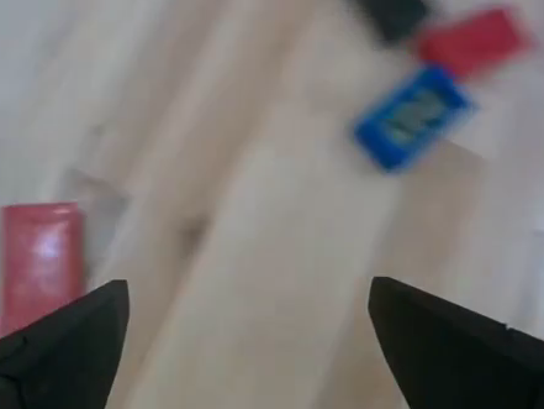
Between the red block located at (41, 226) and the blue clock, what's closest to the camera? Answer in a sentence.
Between the red block located at (41, 226) and the blue clock, the one closer to the camera is the red block.

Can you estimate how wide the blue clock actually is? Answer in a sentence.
Measured across, the blue clock comes to 1.4 in.

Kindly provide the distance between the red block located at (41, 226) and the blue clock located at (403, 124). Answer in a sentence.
The 3D distance between the red block located at (41, 226) and the blue clock located at (403, 124) comes to 8.1 in.

